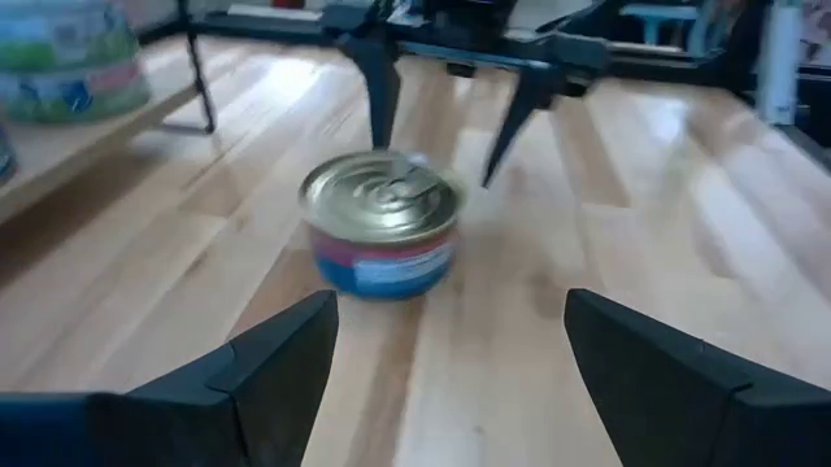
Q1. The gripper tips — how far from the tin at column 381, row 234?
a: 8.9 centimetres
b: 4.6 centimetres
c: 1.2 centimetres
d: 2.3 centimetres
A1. a

